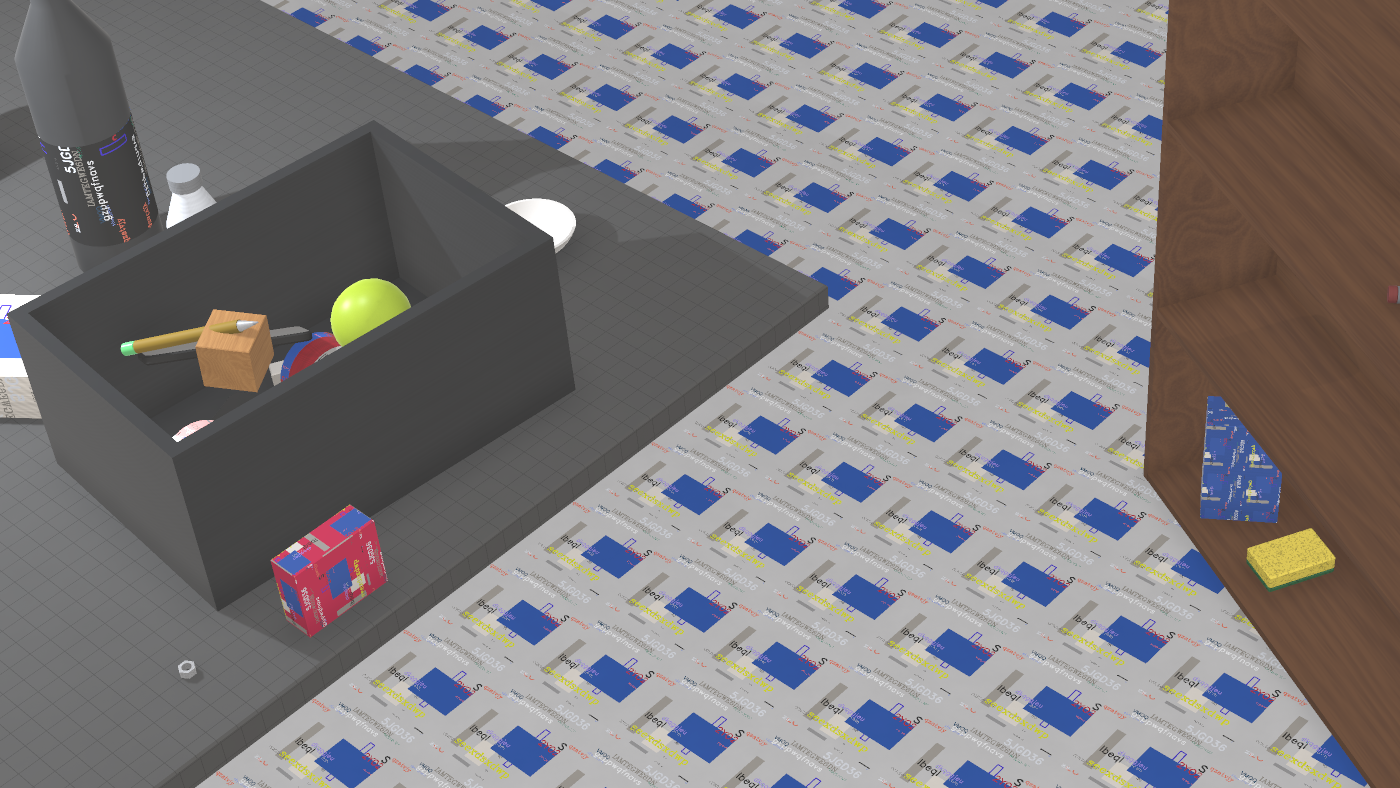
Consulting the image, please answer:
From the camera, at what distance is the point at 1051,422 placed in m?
3.32

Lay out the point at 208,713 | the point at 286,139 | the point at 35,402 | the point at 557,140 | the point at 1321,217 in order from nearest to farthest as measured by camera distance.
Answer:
the point at 208,713 < the point at 35,402 < the point at 286,139 < the point at 1321,217 < the point at 557,140

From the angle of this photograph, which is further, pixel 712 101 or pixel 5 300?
pixel 712 101

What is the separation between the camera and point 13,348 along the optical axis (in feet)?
7.21

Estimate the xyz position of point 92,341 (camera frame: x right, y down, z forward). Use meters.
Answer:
(-0.522, -0.045, 2.098)

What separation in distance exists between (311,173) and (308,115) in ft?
1.24

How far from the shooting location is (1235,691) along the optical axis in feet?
9.61

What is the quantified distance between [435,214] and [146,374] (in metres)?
0.29

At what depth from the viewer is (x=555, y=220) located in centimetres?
234.6

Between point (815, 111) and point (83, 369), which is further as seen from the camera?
point (815, 111)

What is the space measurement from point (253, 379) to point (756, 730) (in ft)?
3.60

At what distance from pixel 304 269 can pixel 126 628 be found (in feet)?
1.31

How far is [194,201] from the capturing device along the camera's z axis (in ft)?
7.16

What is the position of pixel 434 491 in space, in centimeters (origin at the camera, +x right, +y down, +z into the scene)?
(-22.7, 8.3, 208.4)

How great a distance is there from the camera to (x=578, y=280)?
2.29 m

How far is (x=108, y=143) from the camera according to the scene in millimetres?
2259

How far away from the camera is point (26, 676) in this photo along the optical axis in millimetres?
1956
